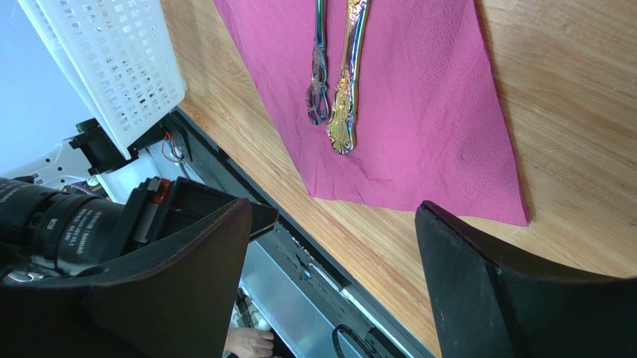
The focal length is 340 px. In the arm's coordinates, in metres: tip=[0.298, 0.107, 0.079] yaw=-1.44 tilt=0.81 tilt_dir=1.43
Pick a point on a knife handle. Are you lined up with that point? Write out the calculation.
Knife handle: pixel (340, 127)
Where the gripper would land if lowered vertically: (420, 142)
Offset right in the image ≈ -0.061 m
Offset up in the image ≈ -0.016 m (measured in the arm's xy plane; from this camera angle, the point appears above the landing spot)
Image right, in the arm's axes = (cos(yaw), sin(yaw)) = (cos(-1.44), sin(-1.44)) = (0.130, -0.991)
Image up, in the arm's axes = (-sin(yaw), cos(yaw)) = (0.991, 0.130)
Move = offset right × image right + offset up × image up = -0.061 × (0.130, -0.991) + (-0.016) × (0.991, 0.130) = (-0.024, 0.058) m
Target = tip + move = (0.298, 0.107) + (-0.024, 0.058) = (0.274, 0.165) m
Distance to move = √((-0.024)² + 0.058²) = 0.063 m
Lined up (within 0.02 m)? 0.063 ≥ 0.02, so no
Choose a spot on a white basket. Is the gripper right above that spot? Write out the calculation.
White basket: pixel (97, 17)
Where the gripper would land if lowered vertically: (420, 142)
Offset right in the image ≈ -0.304 m
Offset up in the image ≈ 0.023 m
Image right, in the arm's axes = (cos(yaw), sin(yaw)) = (cos(-1.44), sin(-1.44)) = (0.130, -0.991)
Image up, in the arm's axes = (-sin(yaw), cos(yaw)) = (0.991, 0.130)
Move = offset right × image right + offset up × image up = -0.304 × (0.130, -0.991) + 0.023 × (0.991, 0.130) = (-0.017, 0.304) m
Target = tip + move = (0.298, 0.107) + (-0.017, 0.304) = (0.281, 0.411) m
Distance to move = √((-0.017)² + 0.304²) = 0.304 m
Lined up (within 0.02 m)? 0.304 ≥ 0.02, so no
